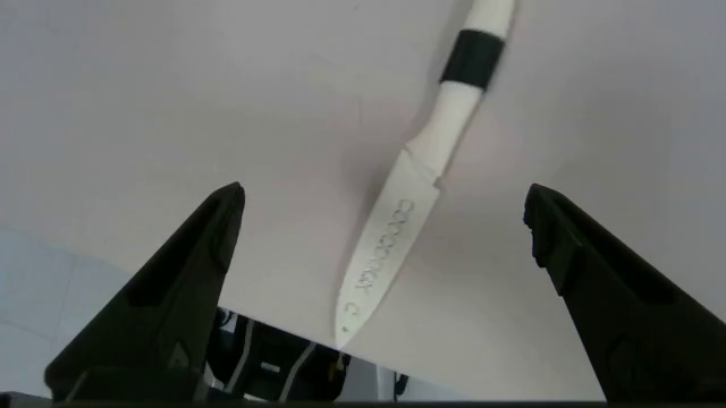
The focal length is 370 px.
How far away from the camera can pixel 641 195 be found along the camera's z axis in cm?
16.0

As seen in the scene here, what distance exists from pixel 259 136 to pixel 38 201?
0.132m

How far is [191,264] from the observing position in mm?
86

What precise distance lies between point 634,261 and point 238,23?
17.4cm

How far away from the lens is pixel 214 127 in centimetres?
17.9

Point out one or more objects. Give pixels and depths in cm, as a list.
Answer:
- white knife (422, 170): 16.2 cm

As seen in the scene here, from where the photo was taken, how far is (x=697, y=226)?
0.523 ft

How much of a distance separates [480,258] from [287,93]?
118 mm

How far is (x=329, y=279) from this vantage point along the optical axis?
185mm

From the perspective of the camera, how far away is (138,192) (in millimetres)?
191

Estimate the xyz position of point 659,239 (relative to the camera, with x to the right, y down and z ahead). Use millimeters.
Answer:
(132, 16, 163)

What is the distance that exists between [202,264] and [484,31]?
0.139 metres

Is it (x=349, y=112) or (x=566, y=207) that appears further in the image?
(x=349, y=112)

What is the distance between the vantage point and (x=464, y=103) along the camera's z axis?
0.156m

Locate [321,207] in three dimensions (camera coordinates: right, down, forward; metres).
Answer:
(-0.019, 0.002, 0.179)

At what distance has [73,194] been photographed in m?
0.196
